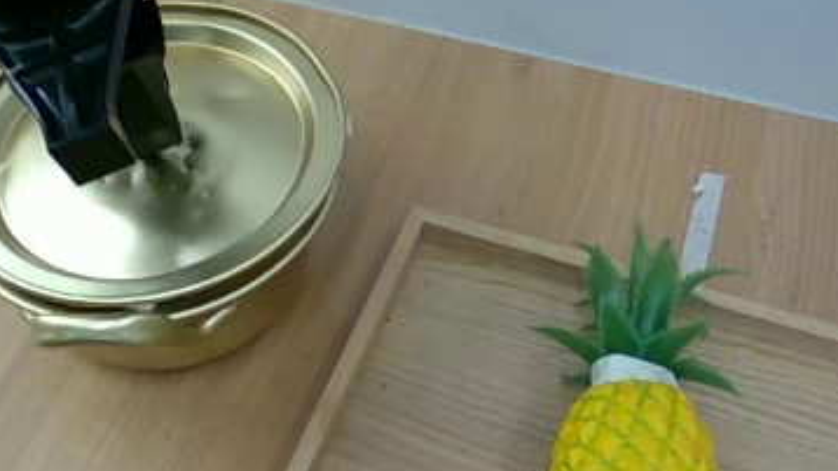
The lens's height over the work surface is 34.7 cm.
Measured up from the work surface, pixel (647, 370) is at 5.6 cm.
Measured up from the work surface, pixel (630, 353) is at 5.4 cm.
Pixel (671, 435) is 6.6 cm above the work surface.
